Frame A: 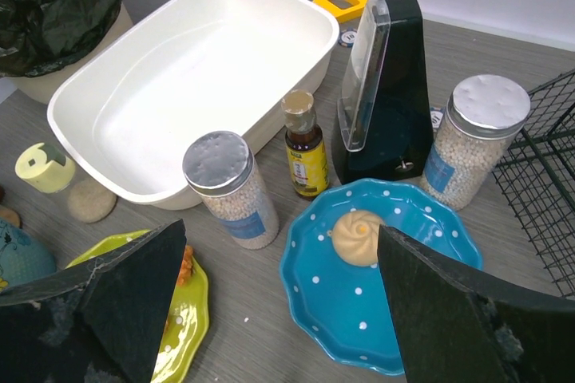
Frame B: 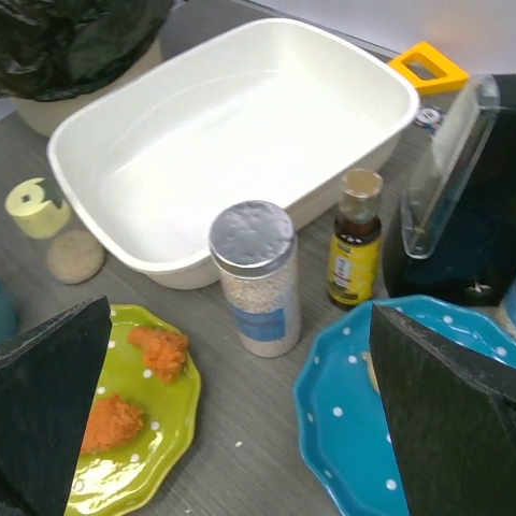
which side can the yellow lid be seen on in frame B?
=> left
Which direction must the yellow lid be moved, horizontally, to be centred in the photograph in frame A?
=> right
